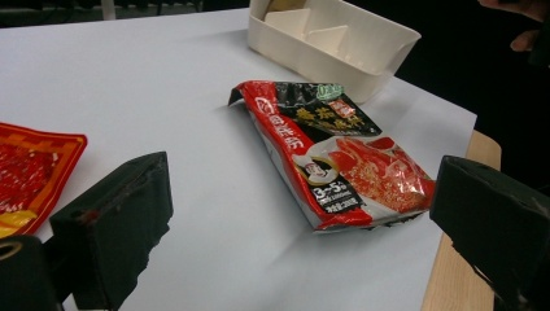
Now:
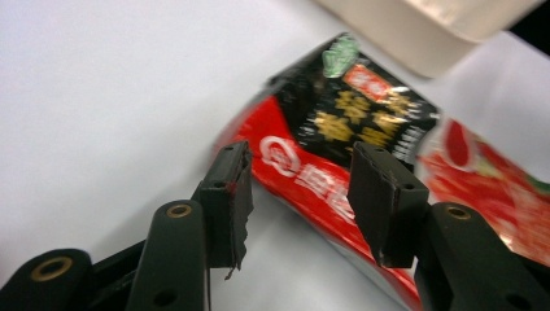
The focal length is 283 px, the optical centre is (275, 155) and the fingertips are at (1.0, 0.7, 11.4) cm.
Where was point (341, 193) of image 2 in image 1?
[285, 128]
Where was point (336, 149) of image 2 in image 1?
[298, 119]
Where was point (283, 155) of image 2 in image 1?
[264, 106]
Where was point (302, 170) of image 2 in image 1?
[272, 115]
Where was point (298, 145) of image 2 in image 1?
[276, 108]
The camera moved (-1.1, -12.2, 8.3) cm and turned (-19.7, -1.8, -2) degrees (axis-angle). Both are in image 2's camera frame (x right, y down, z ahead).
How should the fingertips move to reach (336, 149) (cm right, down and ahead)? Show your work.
Match in image 1: (298, 119)
Lens distortion: small
Corrected for the turn = (298, 119) rotated by (19.7, 1.8, 2) degrees = (313, 12)
Shift in y = 12 - 149 = -137 px
Pixels from centre = 12 - 155 = -143 px
Depth = (focal length * move down - pixels from centre * move ahead) / shift = (283 * (-12.2) - (-143) * 8.3) / (-137) = (-3452.6 - (-1186.9)) / (-137) = -2265.7 / (-137) = 16.5 cm
Right of the camera = (x - centre x) * depth / focal length = (336 - 275) * 16.5 / 283 = 3.6 cm
Down from the camera = (y - centre y) * depth / focal length = (149 - 155) * 16.5 / 283 = -0.3 cm
Offset = (right, down, depth) - fingertips = (3.6, -0.3, 16.5) - (1.0, 0.7, 11.4) = (2.6, -1.0, 5.1) cm
Between the fingers? no
